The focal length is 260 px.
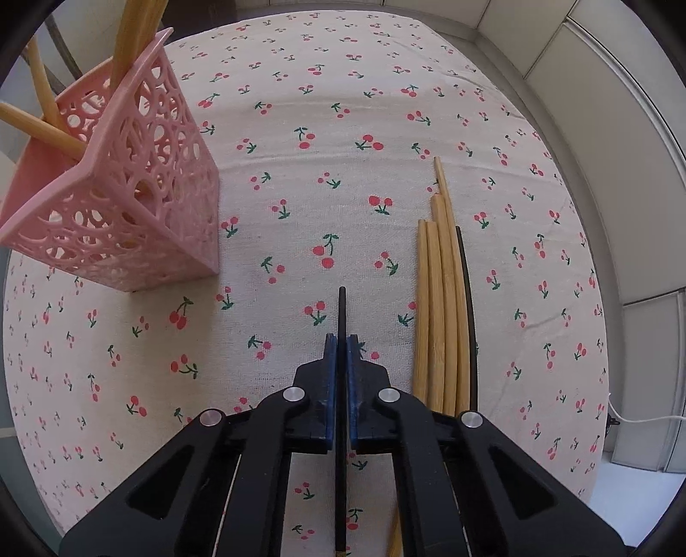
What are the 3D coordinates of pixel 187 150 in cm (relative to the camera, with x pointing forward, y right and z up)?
(9.1, -6.8, 5.6)

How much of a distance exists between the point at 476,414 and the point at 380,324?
0.230ft

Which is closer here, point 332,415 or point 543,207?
point 332,415

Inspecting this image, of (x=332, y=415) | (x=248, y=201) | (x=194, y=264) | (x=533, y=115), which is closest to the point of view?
(x=332, y=415)

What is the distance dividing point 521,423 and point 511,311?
7.4 centimetres

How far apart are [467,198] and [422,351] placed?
10.1cm

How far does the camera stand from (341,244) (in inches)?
5.38

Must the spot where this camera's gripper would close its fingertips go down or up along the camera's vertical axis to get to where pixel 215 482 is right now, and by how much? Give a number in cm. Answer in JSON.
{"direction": "down", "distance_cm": 1.7}

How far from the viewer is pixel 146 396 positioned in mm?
108

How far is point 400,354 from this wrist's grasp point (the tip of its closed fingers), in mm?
29

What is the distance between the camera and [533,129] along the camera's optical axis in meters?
0.188

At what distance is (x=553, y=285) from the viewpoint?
144 mm

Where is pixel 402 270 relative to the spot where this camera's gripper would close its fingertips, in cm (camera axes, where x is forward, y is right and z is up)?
(0.5, 3.1, 4.0)

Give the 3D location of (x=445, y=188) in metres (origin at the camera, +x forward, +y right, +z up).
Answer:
(0.148, 0.063, 0.057)

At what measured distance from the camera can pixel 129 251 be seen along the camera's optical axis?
0.244 ft

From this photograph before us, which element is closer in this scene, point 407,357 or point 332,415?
point 332,415

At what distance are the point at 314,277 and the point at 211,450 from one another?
9.5 centimetres

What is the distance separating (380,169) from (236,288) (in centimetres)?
10.7

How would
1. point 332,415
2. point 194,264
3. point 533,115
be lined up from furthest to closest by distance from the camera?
point 533,115, point 194,264, point 332,415

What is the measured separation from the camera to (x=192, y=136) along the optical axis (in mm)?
94

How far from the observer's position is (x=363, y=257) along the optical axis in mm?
136

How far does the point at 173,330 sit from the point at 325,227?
100mm

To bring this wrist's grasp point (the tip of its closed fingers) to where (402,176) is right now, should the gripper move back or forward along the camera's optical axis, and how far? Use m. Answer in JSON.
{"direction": "forward", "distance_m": 0.019}

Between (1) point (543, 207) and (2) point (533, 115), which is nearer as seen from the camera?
(1) point (543, 207)

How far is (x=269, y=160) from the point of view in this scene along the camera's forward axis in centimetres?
14.5

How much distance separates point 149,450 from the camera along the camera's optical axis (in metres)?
0.099

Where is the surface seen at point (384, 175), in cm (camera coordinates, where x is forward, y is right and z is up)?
(14.9, 2.5, 6.3)
